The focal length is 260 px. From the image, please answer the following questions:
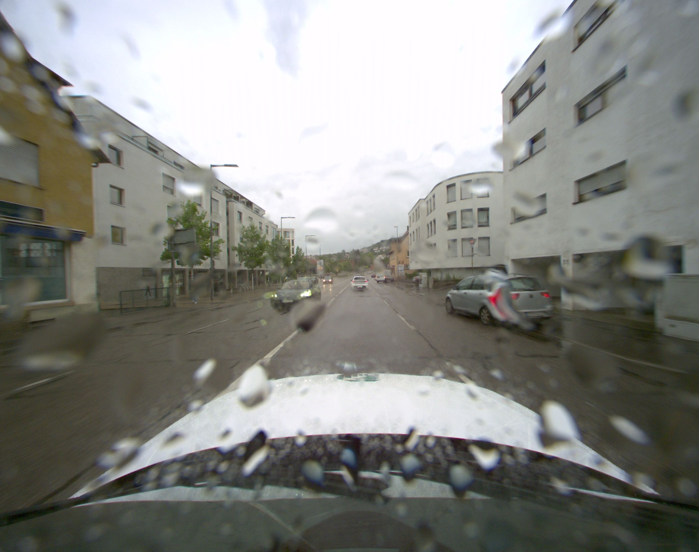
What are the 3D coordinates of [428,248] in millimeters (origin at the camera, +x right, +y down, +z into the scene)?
(9493, -3338, 33691)

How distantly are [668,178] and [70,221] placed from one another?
1920 centimetres

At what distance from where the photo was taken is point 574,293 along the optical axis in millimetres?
10035

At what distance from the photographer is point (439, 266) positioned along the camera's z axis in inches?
1134

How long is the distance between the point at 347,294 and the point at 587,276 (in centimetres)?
1438

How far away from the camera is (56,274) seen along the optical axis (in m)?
9.88

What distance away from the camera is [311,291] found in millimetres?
13298

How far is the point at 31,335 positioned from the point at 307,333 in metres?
8.13

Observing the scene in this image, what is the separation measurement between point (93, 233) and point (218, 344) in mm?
9345

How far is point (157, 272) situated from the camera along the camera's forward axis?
2410 cm

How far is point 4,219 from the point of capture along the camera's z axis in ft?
26.2

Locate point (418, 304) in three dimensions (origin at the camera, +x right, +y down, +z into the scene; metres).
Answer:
(3.32, 1.53, 13.67)

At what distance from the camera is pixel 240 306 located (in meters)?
15.0

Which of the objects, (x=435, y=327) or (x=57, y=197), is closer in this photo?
(x=435, y=327)

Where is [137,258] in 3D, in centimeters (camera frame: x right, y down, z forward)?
(-1816, -136, 2188)

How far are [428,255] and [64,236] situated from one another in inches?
1237

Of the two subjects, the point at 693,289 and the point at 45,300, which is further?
the point at 45,300

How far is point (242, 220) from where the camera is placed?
4221cm

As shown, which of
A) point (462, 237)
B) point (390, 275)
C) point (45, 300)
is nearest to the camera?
point (45, 300)

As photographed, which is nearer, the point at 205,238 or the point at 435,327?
the point at 435,327

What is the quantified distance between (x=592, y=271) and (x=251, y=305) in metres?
16.1

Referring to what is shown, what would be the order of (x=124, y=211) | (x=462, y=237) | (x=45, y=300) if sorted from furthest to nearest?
(x=462, y=237) → (x=124, y=211) → (x=45, y=300)

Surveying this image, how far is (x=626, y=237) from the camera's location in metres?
7.99
